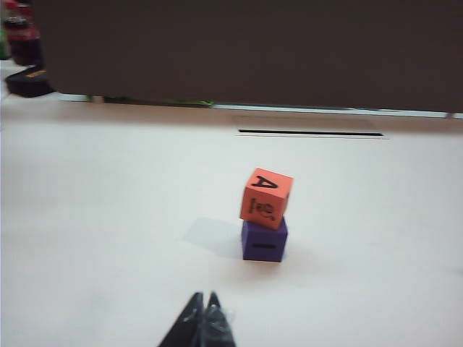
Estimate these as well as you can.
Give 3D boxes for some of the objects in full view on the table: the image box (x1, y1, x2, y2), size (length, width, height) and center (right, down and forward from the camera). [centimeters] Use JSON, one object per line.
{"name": "purple cube", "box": [242, 218, 288, 262], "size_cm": [5.5, 1.8, 5.0], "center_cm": [3.9, 9.0, 41.6]}

